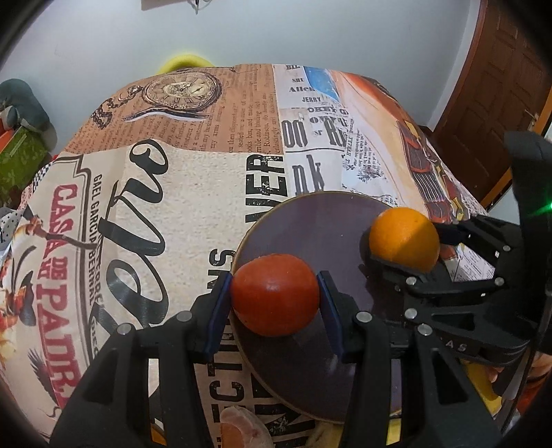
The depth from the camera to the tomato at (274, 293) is 9.6 centimeters.
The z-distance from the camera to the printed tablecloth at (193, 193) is 19.0 centimeters.
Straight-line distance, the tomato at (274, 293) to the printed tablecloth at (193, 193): 13.6 centimeters.
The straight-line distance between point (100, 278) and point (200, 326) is 12.2 centimeters.
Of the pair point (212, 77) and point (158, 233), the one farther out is point (212, 77).
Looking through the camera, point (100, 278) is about 12.1 centimeters away.
